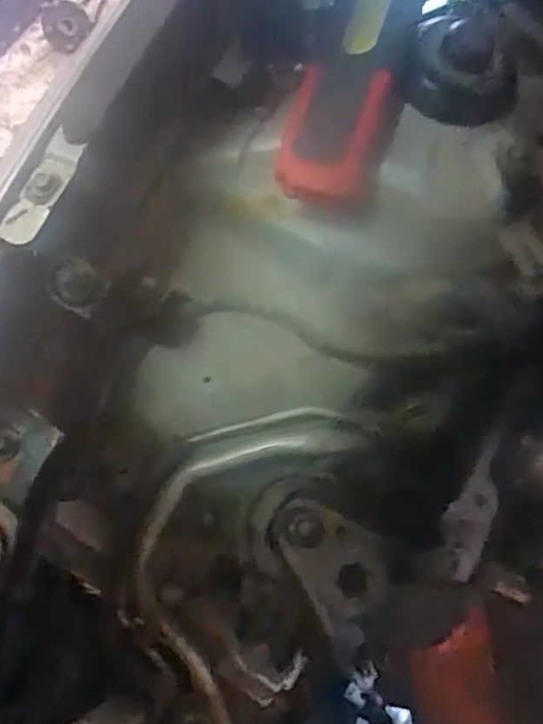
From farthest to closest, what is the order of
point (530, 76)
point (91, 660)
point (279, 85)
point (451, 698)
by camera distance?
point (91, 660), point (530, 76), point (279, 85), point (451, 698)

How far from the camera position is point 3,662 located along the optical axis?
44.7 centimetres

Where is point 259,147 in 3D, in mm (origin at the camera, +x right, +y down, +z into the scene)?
(-8, -143, 413)

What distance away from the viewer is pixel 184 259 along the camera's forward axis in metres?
0.472

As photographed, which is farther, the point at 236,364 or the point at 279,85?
the point at 236,364

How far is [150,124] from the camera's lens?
415 mm

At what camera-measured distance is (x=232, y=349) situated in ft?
1.682

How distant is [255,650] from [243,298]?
0.302 metres

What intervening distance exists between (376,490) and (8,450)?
1.057ft

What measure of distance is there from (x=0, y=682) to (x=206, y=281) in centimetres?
32.4

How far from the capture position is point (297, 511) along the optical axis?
464 mm

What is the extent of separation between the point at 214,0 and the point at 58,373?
256mm

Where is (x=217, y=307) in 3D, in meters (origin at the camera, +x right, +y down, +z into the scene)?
(-0.043, -0.044, 0.498)

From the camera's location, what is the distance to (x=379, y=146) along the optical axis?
0.390 m

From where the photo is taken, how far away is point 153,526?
51.6 cm

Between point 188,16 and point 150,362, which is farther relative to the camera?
point 150,362

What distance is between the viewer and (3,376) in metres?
0.390

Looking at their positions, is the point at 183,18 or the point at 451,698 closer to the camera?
the point at 451,698

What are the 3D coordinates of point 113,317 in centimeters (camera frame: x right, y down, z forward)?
(-11.2, -3.1, 43.7)

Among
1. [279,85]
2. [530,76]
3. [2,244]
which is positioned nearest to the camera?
[2,244]

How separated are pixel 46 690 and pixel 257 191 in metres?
0.407

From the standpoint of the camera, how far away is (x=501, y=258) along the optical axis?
414 millimetres

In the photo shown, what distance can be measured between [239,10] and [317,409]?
0.294 metres
